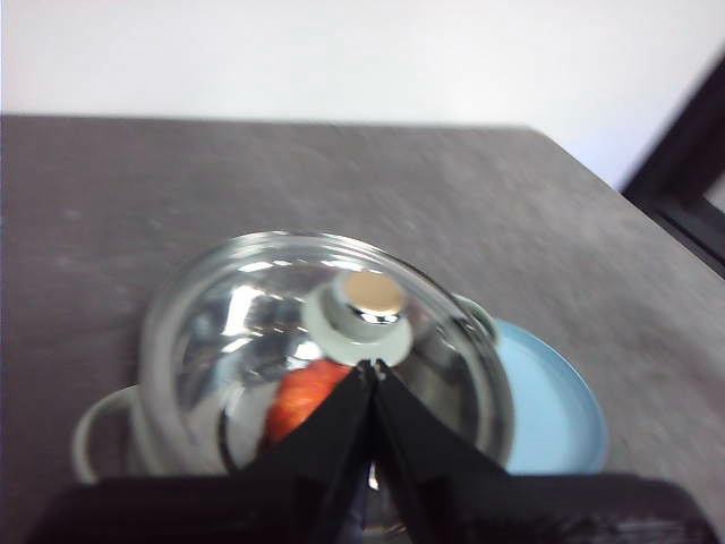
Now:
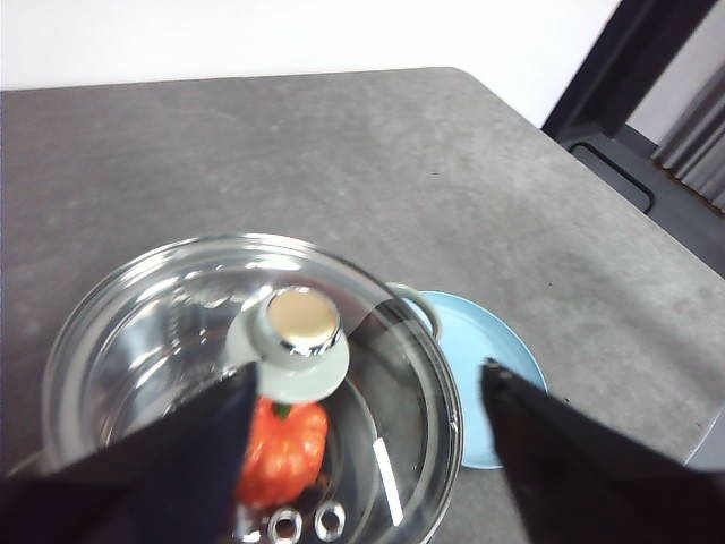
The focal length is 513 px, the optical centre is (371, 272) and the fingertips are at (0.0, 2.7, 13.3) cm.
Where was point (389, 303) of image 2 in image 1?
[448, 308]
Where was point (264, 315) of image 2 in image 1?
[340, 287]
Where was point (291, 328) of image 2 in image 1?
[363, 300]
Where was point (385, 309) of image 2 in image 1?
[444, 314]
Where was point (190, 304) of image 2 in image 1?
[272, 294]
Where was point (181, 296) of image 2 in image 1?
[266, 283]
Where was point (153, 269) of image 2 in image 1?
[247, 252]
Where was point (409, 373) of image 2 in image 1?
[461, 370]
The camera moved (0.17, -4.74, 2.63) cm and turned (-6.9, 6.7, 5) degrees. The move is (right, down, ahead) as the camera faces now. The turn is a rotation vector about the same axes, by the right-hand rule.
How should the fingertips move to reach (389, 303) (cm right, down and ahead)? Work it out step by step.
Same point in image 1: (448, 308)
Lens distortion: small
Corrected for the turn = (448, 308) rotated by (6.9, -6.7, -5) degrees = (388, 242)
Shift in y = 242 - 303 = -61 px
Pixels from centre = 242 - 272 = -30 px
Depth = (focal length · move down - pixels from centre · move ahead) / shift = (513 · (-4.74) - (-30) · 2.63) / (-61) = (-2431.62 - (-78.9)) / (-61) = -2352.72 / (-61) = 38.6 cm
Right of the camera = (x - centre x) · depth / focal length = (389 - 371) · 38.6 / 513 = 1.4 cm
Down from the camera = (y - centre y) · depth / focal length = (303 - 272) · 38.6 / 513 = 2.3 cm
From the fingertips = (right, down, depth) - fingertips = (1.4, 2.3, 38.6) - (0.0, 2.7, 13.3) = (1.4, -0.4, 25.3) cm
Between the fingers? no
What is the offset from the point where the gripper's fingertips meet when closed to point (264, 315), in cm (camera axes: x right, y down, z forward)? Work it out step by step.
Same point in image 1: (340, 287)
Lens distortion: small
Corrected for the turn = (340, 287) rotated by (6.9, -6.7, -5) degrees = (278, 230)
Shift in y = 230 - 315 = -85 px
Pixels from centre = 230 - 272 = -42 px
Depth = (focal length · move down - pixels from centre · move ahead) / shift = (513 · (-4.74) - (-42) · 2.63) / (-85) = (-2431.62 - (-110.46)) / (-85) = -2321.16 / (-85) = 27.3 cm
Right of the camera = (x - centre x) · depth / focal length = (264 - 371) · 27.3 / 513 = -5.7 cm
Down from the camera = (y - centre y) · depth / focal length = (315 - 272) · 27.3 / 513 = 2.3 cm
From the fingertips = (right, down, depth) - fingertips = (-5.7, 2.3, 27.3) - (0.0, 2.7, 13.3) = (-5.7, -0.4, 14.0) cm
Between the fingers? no
